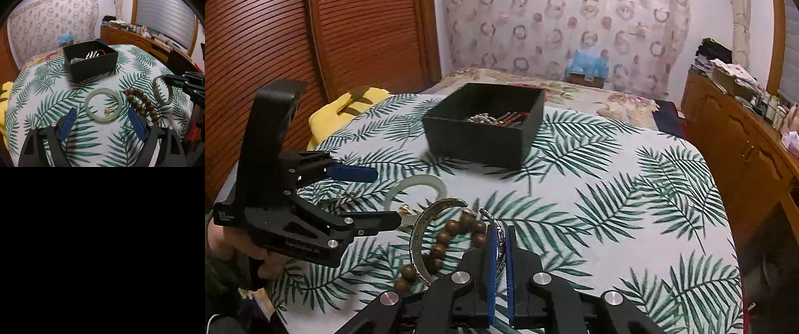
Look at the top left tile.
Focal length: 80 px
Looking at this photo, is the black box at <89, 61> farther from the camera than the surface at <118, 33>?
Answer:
No
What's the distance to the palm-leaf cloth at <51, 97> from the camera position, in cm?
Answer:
15.4
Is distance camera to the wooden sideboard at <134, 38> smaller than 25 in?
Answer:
No
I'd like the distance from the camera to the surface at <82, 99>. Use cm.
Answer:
15.9
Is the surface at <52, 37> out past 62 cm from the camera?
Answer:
Yes
